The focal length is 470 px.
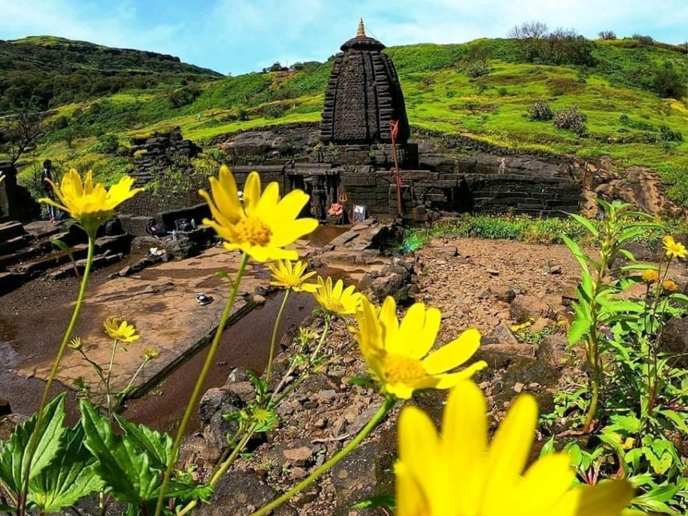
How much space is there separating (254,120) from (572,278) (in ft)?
85.9

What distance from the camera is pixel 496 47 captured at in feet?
129

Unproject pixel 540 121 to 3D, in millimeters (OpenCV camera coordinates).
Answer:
(9829, -6839, 23438)

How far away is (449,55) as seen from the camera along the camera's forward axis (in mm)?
39281

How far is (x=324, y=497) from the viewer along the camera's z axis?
91.3 inches

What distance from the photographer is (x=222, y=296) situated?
6.54 m

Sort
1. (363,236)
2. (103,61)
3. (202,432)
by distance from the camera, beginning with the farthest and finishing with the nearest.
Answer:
1. (103,61)
2. (363,236)
3. (202,432)

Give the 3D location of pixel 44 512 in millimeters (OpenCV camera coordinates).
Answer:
(-461, 392, 721)

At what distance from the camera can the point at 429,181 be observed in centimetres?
1219

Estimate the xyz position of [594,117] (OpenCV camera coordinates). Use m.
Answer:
(12.33, -6.88, 23.02)

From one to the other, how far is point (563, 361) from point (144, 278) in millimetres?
6657

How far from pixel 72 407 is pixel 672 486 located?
4278 mm

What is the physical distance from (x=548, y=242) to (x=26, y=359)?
8238mm

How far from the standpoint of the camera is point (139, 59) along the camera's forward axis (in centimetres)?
7475

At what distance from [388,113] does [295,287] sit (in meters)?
13.5

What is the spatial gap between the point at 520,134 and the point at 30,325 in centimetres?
2100

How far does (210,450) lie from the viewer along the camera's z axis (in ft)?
9.62

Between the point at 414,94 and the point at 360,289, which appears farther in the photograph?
the point at 414,94

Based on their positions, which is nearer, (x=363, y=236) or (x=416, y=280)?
(x=416, y=280)

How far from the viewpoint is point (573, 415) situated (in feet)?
6.70

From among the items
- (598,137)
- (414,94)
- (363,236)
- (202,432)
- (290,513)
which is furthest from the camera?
(414,94)

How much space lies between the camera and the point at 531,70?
3219 centimetres

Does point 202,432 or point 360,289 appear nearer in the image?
point 202,432
